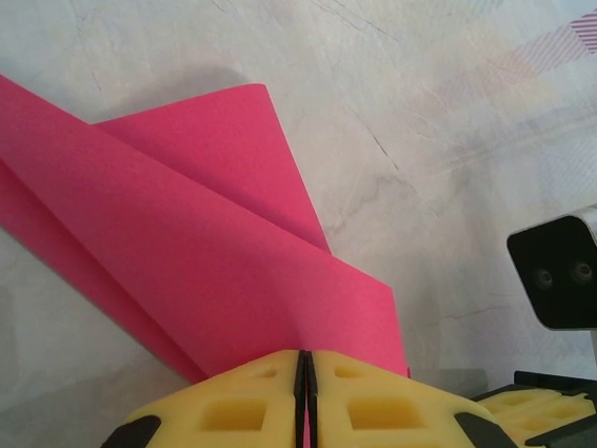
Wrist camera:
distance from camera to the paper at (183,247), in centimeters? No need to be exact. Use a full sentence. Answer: Seen from the camera, the paper at (183,247) lies at a depth of 9cm.
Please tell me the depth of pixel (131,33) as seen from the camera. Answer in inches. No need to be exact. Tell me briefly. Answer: In camera coordinates, pixel (131,33) has a depth of 4in.
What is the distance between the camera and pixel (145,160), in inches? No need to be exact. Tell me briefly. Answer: Pixel (145,160) has a depth from the camera of 4in.
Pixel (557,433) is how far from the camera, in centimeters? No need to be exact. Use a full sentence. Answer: Seen from the camera, pixel (557,433) lies at a depth of 11cm.
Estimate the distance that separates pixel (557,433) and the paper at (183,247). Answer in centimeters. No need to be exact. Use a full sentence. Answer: In the real scene, pixel (557,433) and the paper at (183,247) are separated by 11cm, point to point.
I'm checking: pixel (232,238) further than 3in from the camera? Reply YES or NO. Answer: YES
